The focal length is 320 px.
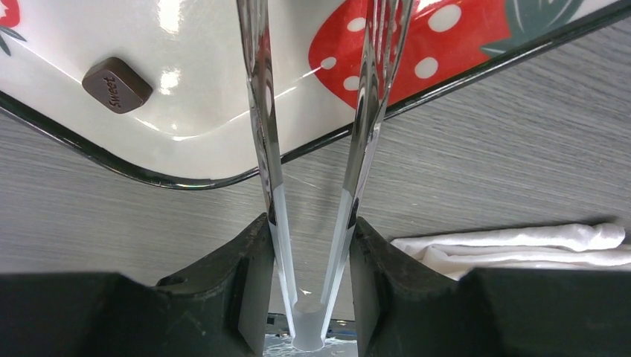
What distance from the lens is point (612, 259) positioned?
218 millimetres

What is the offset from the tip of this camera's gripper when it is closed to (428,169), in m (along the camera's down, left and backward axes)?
(-0.023, -0.062, -0.020)

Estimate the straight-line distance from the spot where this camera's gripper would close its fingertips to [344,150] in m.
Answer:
0.037

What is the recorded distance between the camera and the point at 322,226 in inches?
8.74

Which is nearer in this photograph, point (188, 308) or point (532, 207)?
point (188, 308)

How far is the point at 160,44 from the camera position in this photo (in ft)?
0.358

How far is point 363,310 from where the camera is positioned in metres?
0.093

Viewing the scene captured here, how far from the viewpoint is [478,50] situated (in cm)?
9.9

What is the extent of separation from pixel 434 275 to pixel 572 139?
12.5 cm

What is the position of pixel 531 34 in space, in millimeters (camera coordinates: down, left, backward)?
(-43, -63, -93)

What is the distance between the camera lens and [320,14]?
3.94 inches

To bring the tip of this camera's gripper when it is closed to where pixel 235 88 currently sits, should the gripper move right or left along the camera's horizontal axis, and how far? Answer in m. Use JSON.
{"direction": "left", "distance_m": 0.028}

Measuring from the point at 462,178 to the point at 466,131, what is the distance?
37 millimetres

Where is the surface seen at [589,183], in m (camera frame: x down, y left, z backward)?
(0.001, -0.153, -0.177)

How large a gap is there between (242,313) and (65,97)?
10.8 cm

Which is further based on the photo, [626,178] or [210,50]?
[626,178]

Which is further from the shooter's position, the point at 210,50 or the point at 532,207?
the point at 532,207

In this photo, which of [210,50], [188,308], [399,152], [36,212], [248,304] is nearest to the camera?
[188,308]

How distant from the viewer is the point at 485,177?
174mm

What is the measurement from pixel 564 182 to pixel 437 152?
0.269 ft

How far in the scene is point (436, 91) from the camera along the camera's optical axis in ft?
0.355

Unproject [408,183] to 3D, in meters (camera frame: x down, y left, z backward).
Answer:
(0.001, -0.052, -0.179)

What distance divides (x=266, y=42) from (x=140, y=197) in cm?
13.7

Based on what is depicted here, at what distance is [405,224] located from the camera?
21.8 centimetres

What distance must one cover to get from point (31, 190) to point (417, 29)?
227 mm

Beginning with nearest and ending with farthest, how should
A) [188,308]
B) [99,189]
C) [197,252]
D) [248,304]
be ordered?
1. [188,308]
2. [248,304]
3. [99,189]
4. [197,252]

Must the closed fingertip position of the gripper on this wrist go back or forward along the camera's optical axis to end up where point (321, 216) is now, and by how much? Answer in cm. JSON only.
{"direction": "forward", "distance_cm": 6.0}
